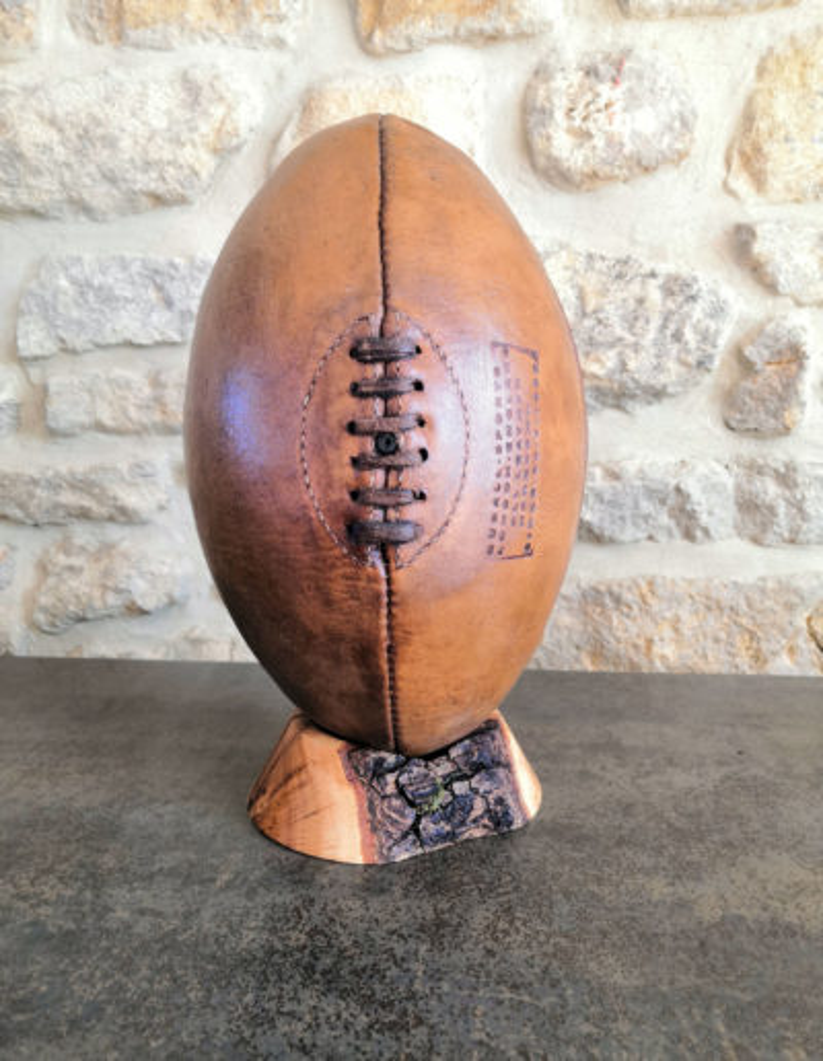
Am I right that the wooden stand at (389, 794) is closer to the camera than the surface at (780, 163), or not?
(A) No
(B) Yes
(B)
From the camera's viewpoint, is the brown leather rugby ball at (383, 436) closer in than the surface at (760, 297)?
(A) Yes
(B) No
(A)
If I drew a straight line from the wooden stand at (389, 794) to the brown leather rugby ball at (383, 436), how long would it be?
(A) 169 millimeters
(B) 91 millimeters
(A)
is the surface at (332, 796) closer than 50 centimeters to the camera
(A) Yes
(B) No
(B)
